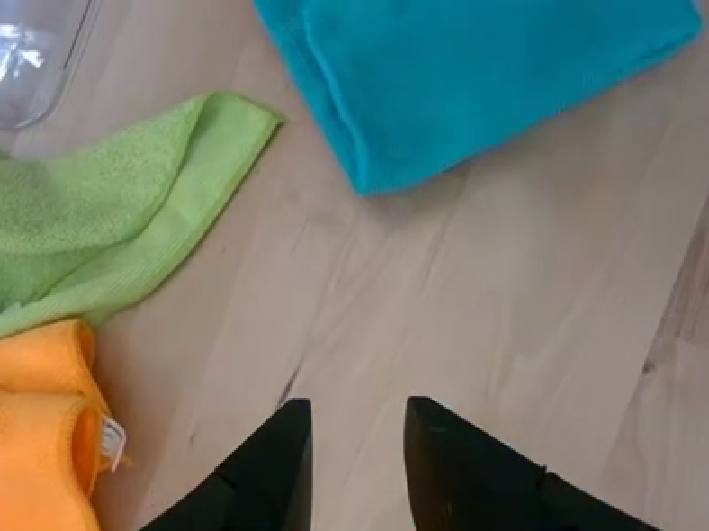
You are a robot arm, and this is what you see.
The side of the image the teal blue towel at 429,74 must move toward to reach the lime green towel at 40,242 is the left.
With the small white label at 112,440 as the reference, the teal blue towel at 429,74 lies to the right in the picture.
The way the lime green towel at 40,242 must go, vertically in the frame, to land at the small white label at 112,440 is down.
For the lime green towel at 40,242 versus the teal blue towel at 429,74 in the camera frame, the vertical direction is down.
